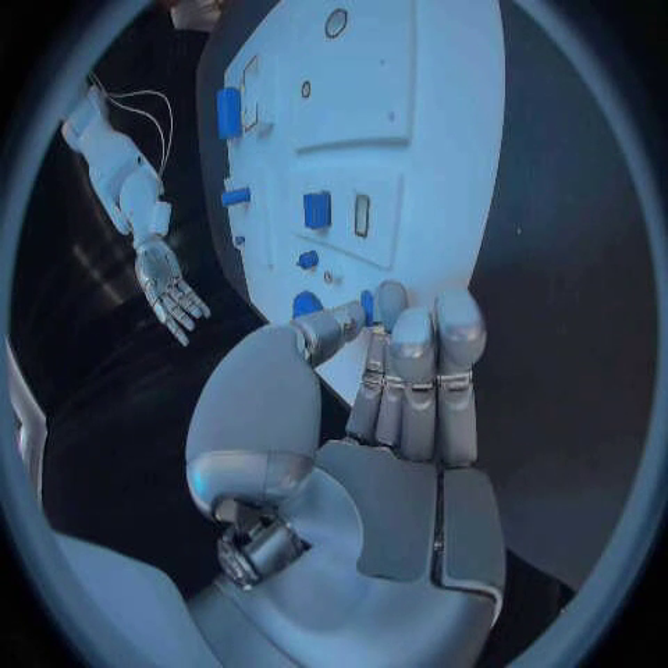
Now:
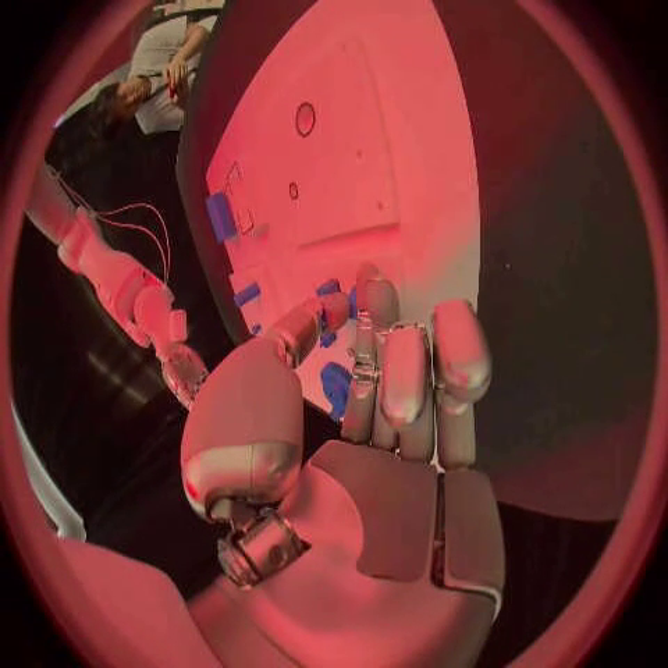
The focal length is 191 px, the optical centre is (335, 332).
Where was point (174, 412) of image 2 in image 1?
[147, 315]
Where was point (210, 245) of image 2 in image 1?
[213, 145]
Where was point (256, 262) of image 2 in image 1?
[253, 164]
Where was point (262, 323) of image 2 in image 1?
[246, 235]
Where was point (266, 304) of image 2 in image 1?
[253, 209]
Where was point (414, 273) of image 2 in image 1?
[413, 201]
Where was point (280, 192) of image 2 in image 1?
[293, 91]
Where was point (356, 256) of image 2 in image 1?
[355, 168]
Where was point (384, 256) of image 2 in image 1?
[385, 174]
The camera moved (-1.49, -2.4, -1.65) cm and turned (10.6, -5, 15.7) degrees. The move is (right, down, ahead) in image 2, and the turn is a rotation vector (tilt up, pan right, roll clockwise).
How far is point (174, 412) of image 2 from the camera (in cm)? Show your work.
Same point in image 1: (147, 315)
Lens distortion: too large to triangulate
Depth ≈ 88.8 cm
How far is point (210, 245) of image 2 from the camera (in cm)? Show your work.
Same point in image 1: (213, 145)
Lens distortion: too large to triangulate
Depth ≈ 39.7 cm
